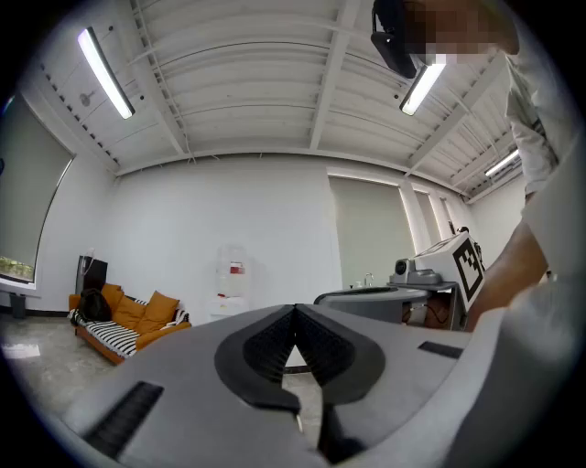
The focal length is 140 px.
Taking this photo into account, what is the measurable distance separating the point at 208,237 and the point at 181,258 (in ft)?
1.420

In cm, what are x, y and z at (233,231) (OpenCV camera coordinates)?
(-70.9, -2.1, 156.3)

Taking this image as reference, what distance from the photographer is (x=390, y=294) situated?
0.100m

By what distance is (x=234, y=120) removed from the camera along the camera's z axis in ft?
5.011

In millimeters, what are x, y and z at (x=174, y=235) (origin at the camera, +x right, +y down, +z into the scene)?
(-1557, 24, 1477)

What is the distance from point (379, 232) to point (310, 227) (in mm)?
1059

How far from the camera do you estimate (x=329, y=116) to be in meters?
1.536

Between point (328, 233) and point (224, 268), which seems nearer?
point (224, 268)

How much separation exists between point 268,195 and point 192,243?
1141 millimetres

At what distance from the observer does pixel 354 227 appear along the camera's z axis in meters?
1.813

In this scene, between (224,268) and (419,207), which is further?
(419,207)

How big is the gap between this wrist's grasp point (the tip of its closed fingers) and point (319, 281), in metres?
1.458

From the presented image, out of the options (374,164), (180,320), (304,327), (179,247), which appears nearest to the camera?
(304,327)

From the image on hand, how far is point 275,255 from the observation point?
1515mm

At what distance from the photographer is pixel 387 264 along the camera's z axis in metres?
1.676

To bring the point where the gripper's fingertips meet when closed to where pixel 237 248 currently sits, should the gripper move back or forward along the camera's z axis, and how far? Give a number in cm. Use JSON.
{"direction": "forward", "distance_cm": 115.5}

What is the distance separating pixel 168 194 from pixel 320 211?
7.623 feet

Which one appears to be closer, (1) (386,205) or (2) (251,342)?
(2) (251,342)

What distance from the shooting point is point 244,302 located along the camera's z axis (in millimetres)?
1185

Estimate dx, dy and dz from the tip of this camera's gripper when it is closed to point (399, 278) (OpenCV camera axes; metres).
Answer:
(0.129, 0.005, 0.038)

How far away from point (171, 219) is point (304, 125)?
2.301 meters

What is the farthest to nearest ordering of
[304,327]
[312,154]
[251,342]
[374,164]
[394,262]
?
[374,164], [312,154], [394,262], [304,327], [251,342]

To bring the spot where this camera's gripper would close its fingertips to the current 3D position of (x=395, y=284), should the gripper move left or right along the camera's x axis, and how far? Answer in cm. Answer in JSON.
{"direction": "right", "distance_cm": 12.4}

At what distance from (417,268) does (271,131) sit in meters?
2.308

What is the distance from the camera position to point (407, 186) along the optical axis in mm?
2140

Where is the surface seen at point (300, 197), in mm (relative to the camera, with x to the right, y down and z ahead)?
(93, -473, 1790)

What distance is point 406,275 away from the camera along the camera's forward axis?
0.137 meters
